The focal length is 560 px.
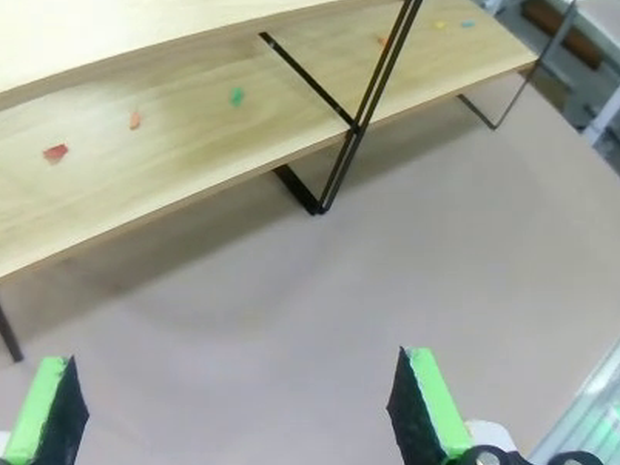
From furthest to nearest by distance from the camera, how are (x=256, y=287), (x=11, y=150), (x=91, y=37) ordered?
(x=256, y=287), (x=11, y=150), (x=91, y=37)

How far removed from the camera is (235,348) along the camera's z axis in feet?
1.947

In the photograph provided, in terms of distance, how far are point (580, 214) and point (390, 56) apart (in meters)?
0.541

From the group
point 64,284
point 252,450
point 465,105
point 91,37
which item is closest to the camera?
point 91,37

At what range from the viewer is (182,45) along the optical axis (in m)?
0.344

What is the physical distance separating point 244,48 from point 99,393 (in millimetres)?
421

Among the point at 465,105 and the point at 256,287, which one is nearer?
the point at 256,287

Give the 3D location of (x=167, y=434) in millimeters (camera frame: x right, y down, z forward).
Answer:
(-138, 204, 522)

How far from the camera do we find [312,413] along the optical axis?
1.888 ft

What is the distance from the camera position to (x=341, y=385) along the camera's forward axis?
0.603m

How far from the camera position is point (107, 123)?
51.7 centimetres

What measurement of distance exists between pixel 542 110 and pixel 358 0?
72.6cm

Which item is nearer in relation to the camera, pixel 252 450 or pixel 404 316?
pixel 252 450

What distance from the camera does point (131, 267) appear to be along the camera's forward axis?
2.013 ft

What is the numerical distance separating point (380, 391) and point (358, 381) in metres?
0.028

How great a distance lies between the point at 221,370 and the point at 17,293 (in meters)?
0.241

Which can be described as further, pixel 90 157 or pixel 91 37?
pixel 90 157

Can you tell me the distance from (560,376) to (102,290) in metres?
0.588

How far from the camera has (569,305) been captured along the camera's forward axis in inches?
29.75

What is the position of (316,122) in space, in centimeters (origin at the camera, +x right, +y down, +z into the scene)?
(0.9, -11.7, 58.9)

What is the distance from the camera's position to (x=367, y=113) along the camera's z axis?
0.583 m

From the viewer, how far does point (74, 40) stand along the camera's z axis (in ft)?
1.019

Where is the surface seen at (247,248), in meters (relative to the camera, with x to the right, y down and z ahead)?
(-0.075, 0.020, 0.669)
